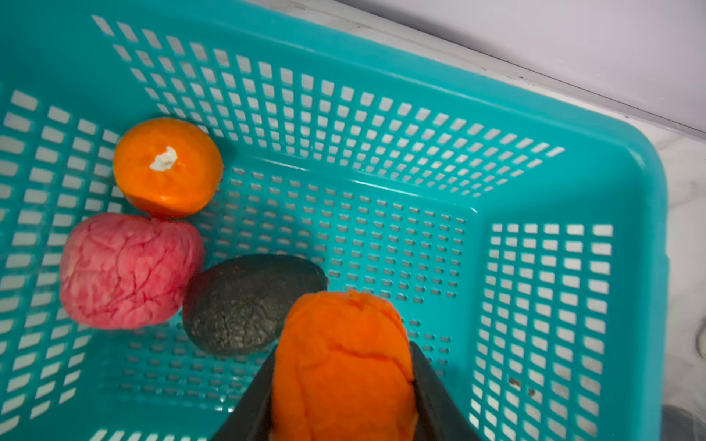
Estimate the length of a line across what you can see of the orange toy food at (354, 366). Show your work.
Actual span ≈ 4.0 cm
Edge pixels: (274, 366), (412, 366)
Apparent span = 412 − 274 = 138 px
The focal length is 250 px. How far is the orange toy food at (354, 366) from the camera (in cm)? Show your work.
Distance from the camera = focal length × actual span ÷ apparent span = 250 × 4.0 ÷ 138 = 7.2 cm
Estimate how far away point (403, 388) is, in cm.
7.1
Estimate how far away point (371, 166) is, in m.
0.194
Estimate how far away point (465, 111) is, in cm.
13.0
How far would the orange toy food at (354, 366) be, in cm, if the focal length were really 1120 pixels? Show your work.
Distance from the camera = focal length × actual span ÷ apparent span = 1120 × 4.0 ÷ 138 = 32.5 cm
